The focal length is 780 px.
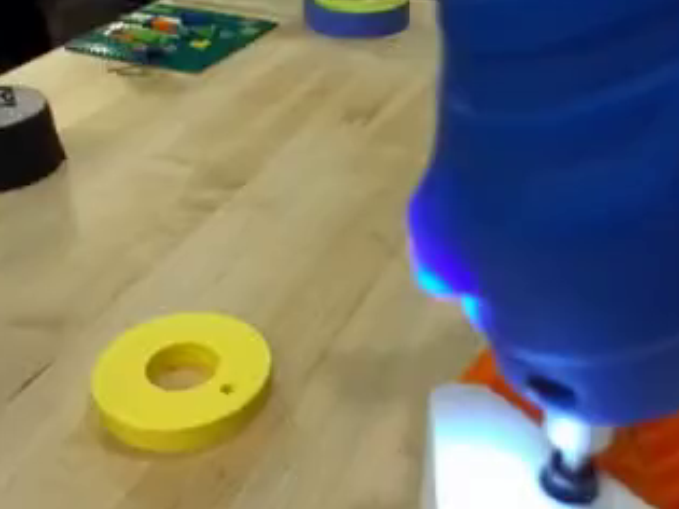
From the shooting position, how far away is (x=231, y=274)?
50.1cm

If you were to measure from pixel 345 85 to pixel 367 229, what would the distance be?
0.26 meters

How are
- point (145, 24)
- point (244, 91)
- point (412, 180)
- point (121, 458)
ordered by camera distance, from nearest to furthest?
1. point (121, 458)
2. point (412, 180)
3. point (244, 91)
4. point (145, 24)

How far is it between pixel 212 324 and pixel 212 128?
0.29 m

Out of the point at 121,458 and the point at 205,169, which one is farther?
the point at 205,169

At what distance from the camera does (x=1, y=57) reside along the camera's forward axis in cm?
211.9

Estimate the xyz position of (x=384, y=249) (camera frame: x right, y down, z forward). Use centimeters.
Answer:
(3.1, -0.3, 52.2)

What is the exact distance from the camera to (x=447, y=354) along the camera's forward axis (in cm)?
43.3

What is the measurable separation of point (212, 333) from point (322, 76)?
416 mm

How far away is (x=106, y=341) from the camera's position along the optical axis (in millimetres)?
449

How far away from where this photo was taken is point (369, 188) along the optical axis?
59.2cm

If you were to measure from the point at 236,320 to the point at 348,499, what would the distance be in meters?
0.13

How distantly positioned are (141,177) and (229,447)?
0.29m

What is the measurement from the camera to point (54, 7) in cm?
195.8

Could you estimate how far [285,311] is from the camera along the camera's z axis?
1.536 ft

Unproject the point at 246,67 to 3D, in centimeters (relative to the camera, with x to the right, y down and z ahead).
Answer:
(-9.1, -18.5, 79.7)

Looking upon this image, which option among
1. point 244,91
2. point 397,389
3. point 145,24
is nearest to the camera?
point 397,389

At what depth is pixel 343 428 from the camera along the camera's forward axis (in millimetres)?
388

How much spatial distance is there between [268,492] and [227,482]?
21 millimetres

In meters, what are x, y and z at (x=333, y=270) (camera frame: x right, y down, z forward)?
(-0.004, 0.011, 0.504)

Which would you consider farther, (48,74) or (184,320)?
(48,74)

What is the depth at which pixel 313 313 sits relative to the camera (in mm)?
466

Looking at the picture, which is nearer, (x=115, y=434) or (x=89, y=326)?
(x=115, y=434)
